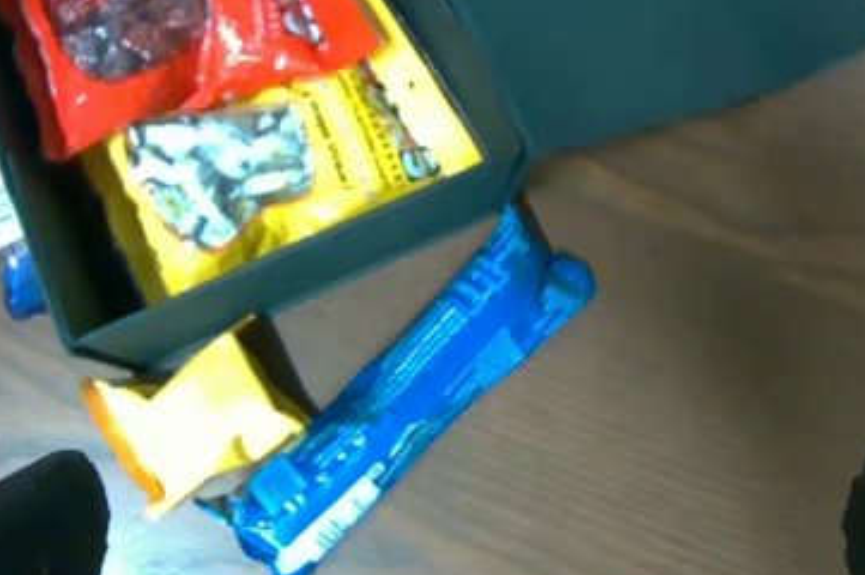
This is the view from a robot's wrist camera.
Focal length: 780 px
Query: If a robot asked for the item further left, in the camera's view, chose wrongly, which did it take, the small yellow packet at 192,427 or the blue packet at 516,293?
Result: the blue packet
Query: Should I tell a person facing the camera to turn to their right from the blue packet at 516,293 to find the small yellow packet at 192,427?
Result: yes
Query: Rotate this image 180 degrees: would the blue packet at 516,293 then appear lower than the small yellow packet at 192,427?
Result: yes
